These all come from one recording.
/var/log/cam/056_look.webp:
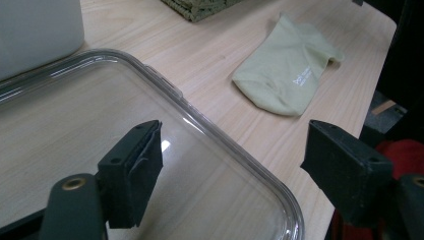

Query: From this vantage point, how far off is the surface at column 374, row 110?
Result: 132.2 centimetres
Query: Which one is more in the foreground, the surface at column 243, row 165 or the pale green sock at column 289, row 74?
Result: The surface at column 243, row 165
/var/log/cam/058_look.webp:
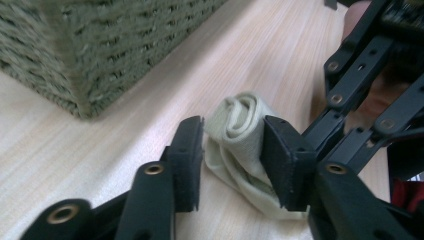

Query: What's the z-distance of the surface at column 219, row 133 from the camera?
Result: 10.1 centimetres
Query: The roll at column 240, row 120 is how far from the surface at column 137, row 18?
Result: 7.9 centimetres
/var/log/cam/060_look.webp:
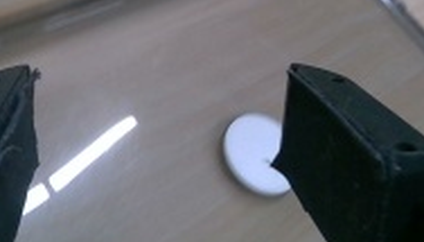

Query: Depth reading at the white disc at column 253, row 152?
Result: 21.2 centimetres
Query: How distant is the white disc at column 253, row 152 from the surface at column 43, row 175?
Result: 8.7 centimetres
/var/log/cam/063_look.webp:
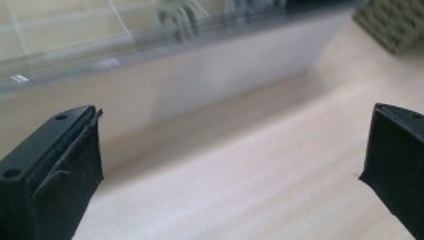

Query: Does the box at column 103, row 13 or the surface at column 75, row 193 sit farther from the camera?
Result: The box at column 103, row 13
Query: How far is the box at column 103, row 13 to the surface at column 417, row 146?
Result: 18.7 centimetres
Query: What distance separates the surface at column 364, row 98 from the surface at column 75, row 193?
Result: 27.6 centimetres
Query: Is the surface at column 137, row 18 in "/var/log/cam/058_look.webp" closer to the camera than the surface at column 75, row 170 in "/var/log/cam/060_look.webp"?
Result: Yes
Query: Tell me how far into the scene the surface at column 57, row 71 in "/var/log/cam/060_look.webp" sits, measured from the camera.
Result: 19.4 centimetres
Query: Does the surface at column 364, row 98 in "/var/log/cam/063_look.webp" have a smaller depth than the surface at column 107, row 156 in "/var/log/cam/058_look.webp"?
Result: No
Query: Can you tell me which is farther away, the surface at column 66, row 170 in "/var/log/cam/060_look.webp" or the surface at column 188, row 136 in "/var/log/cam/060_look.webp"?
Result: The surface at column 188, row 136 in "/var/log/cam/060_look.webp"
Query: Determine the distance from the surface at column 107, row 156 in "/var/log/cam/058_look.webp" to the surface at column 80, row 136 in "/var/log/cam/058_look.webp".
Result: 2.0 centimetres
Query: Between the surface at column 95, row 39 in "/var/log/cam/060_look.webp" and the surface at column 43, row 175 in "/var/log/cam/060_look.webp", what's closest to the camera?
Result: The surface at column 43, row 175 in "/var/log/cam/060_look.webp"
